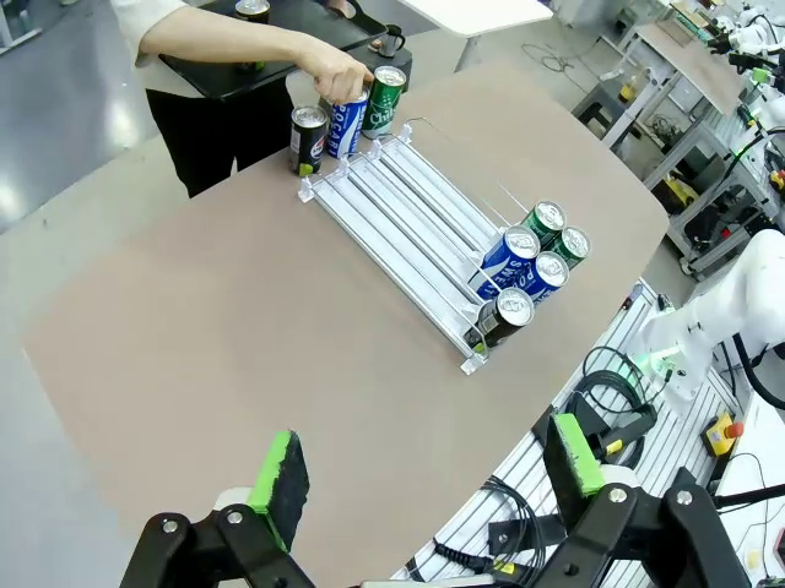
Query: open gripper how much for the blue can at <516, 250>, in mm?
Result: 48 millimetres
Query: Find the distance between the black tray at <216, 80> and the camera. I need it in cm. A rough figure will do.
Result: 59 centimetres
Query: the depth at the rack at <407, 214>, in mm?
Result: 702 millimetres
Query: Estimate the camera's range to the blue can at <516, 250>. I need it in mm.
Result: 551 millimetres
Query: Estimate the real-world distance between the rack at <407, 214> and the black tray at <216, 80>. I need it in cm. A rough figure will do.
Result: 37 centimetres
